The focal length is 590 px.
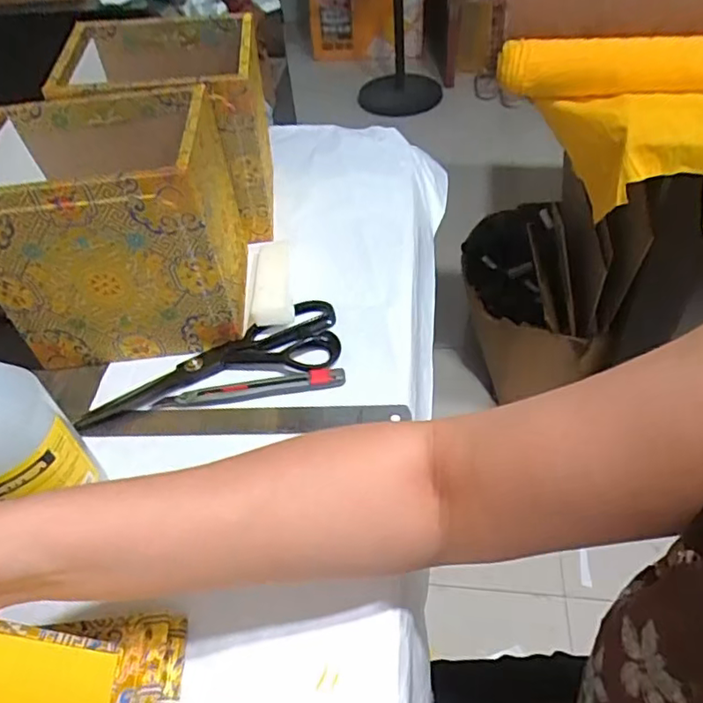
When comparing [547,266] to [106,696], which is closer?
[106,696]

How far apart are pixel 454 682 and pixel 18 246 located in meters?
0.469

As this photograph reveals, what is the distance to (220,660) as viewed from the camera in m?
0.360

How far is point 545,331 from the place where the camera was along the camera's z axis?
48.08 inches

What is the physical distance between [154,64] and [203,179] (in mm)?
270

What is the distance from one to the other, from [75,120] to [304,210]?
9.40 inches

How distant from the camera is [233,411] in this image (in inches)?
19.53

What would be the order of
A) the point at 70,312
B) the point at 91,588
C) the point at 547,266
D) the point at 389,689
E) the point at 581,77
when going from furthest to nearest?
the point at 547,266
the point at 581,77
the point at 70,312
the point at 389,689
the point at 91,588

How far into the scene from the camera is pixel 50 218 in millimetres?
428

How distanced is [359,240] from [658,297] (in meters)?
0.726

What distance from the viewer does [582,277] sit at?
3.733 ft

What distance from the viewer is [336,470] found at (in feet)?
1.040

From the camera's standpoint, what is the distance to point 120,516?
0.281m

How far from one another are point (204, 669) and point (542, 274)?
975 millimetres

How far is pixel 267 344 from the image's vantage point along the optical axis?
533 millimetres

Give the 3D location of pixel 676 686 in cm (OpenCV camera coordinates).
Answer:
(12.0, 12.4, 21.8)

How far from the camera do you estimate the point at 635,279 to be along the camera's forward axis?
104.2 centimetres

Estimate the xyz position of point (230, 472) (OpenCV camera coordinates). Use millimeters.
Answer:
(-65, 65, 316)

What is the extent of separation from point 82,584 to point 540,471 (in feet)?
0.731

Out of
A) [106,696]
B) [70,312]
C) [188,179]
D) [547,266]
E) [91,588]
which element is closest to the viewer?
[91,588]

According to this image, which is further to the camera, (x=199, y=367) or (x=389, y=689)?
(x=199, y=367)

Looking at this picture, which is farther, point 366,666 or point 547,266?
point 547,266

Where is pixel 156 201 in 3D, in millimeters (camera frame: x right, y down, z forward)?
(-141, -108, 424)
